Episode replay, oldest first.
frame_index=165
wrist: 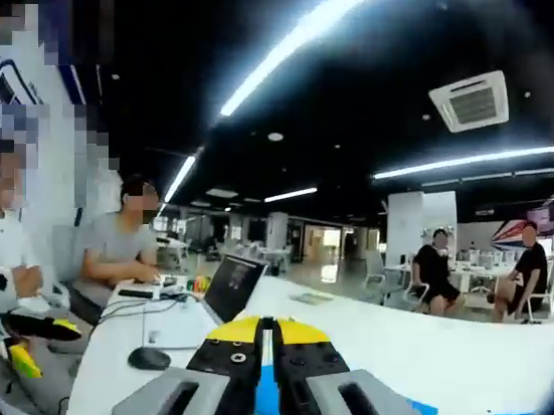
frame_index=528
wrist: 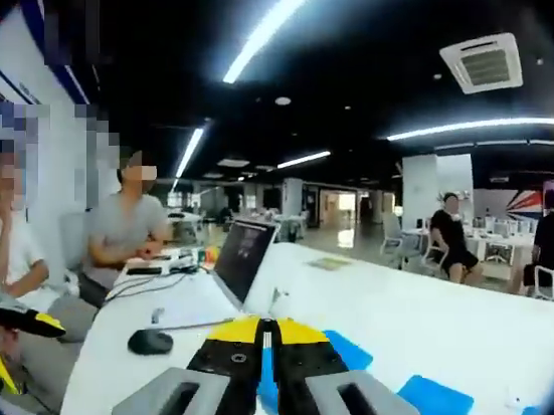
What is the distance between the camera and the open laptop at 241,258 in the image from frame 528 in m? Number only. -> 0.59
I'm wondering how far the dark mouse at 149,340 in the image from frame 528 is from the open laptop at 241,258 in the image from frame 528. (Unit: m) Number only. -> 0.35
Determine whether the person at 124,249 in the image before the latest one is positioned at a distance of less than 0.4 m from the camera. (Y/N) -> N
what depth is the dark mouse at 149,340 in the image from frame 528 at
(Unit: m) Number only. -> 0.29
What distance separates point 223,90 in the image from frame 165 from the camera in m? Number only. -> 2.16
